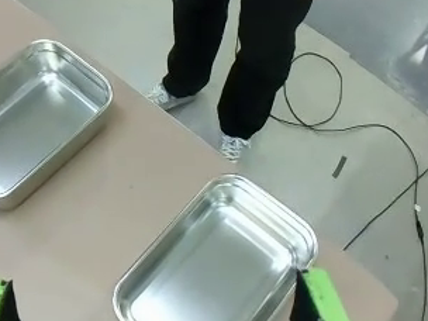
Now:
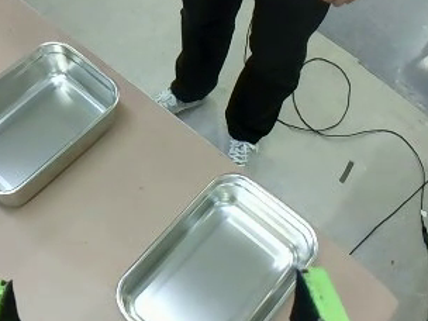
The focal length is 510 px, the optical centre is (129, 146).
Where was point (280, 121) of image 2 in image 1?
[272, 116]
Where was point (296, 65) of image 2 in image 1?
[284, 56]
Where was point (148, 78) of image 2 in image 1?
[140, 75]
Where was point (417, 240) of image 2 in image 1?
[411, 234]
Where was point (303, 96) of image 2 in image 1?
[295, 91]
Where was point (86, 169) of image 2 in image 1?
[79, 170]
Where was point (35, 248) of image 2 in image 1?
[29, 252]
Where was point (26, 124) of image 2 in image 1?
[17, 124]
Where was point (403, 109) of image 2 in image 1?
[395, 103]
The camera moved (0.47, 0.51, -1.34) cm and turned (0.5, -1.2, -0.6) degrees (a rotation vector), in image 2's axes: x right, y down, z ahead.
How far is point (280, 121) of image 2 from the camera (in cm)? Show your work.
In image 1: (272, 116)
Lens distortion: too large to triangulate
Estimated depth ≈ 158.0 cm
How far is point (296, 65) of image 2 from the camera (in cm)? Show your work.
In image 1: (284, 56)
Lens distortion: too large to triangulate
Estimated depth ≈ 111.7 cm
